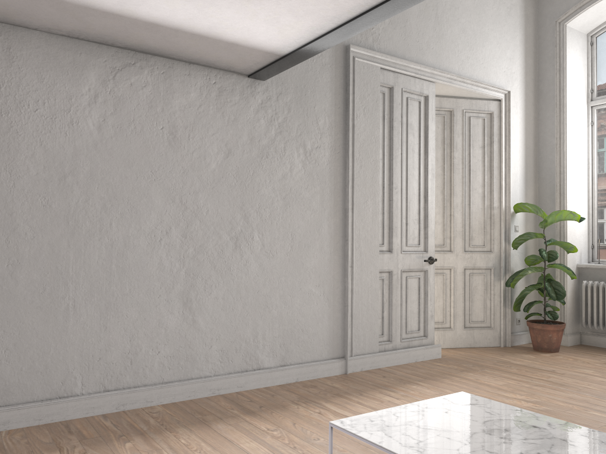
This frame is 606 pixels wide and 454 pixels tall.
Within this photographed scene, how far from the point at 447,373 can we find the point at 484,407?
2.33 metres

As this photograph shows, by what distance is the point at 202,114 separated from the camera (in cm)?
392

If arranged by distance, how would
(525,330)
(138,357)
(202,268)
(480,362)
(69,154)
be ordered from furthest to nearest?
(525,330) → (480,362) → (202,268) → (138,357) → (69,154)

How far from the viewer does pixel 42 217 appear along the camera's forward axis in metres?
3.30

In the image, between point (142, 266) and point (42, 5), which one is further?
point (142, 266)

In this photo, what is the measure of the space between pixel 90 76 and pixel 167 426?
232cm

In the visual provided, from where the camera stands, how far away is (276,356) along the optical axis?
4251mm

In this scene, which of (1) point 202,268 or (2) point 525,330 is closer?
(1) point 202,268

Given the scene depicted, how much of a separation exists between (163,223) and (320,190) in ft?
4.67

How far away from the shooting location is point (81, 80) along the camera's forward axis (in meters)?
3.44

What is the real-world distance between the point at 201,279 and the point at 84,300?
0.82 meters

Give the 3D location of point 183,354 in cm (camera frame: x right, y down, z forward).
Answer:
(-87, 89, 381)

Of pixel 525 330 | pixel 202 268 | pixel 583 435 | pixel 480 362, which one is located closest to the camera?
pixel 583 435

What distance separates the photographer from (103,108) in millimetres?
3520

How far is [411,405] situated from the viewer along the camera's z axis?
2.41m

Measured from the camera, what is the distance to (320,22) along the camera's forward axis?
3.14 metres

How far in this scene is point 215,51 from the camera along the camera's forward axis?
3617mm

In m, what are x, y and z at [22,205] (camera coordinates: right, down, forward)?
(-1.73, -0.16, 3.24)

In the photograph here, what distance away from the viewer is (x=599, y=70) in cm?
630

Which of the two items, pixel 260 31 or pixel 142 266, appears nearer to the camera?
pixel 260 31

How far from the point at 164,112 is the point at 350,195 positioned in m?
1.78

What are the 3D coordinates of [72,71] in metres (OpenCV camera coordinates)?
(-1.50, -1.04, 3.41)

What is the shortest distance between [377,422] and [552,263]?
4369 mm
